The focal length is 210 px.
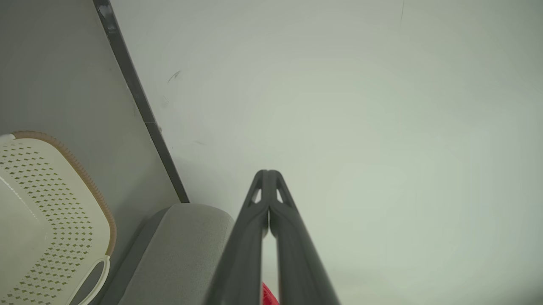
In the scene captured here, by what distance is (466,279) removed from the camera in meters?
1.406

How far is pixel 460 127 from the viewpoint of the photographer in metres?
0.790

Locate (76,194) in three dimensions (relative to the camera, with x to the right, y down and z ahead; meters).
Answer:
(-0.405, 0.071, 0.405)

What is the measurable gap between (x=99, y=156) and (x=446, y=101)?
1206 mm

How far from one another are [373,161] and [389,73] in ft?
1.193

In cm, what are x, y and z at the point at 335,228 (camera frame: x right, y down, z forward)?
(35.0, 37.7, 113.8)

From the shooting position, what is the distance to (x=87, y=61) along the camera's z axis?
578 mm

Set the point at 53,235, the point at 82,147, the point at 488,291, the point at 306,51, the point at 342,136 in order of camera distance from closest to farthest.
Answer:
the point at 53,235
the point at 82,147
the point at 306,51
the point at 342,136
the point at 488,291

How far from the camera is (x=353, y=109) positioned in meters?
0.775

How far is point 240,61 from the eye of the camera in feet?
2.309

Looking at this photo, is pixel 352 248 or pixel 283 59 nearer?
pixel 283 59

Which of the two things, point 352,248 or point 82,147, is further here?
point 352,248

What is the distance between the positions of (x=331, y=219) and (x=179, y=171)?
0.813 metres

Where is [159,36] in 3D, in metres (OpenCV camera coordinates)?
(-0.372, -0.411, 0.663)

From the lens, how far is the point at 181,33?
2.159 ft

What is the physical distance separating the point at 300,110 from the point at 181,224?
60.5 cm

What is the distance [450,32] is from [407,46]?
13.5 cm

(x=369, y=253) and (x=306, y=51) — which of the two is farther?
(x=369, y=253)

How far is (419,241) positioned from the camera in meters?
1.179

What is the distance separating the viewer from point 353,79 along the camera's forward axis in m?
0.720

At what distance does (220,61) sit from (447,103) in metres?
0.840

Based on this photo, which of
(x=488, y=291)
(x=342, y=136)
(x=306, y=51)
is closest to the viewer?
(x=306, y=51)

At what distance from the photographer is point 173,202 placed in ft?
3.352
